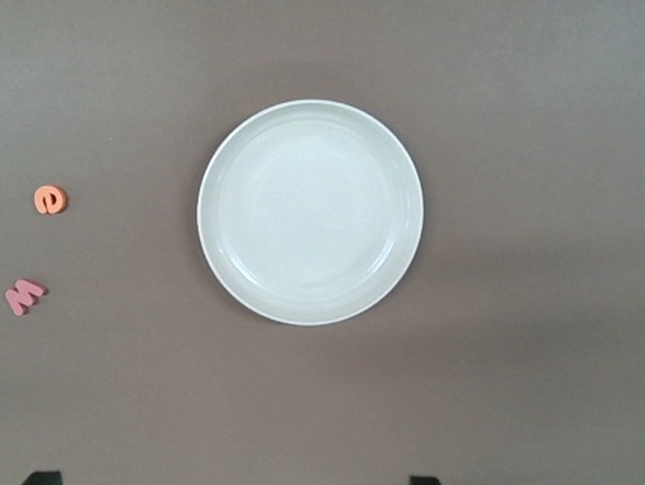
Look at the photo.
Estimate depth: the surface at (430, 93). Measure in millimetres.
about 534 mm
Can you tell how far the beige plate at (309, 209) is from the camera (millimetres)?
about 536 mm
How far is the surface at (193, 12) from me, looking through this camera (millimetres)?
about 502 mm
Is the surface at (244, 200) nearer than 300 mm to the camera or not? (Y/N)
N
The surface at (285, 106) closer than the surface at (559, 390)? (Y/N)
Y
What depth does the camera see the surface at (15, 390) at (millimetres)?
about 540 mm
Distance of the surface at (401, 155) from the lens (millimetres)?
about 516 mm
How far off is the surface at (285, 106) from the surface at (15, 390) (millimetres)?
about 372 mm
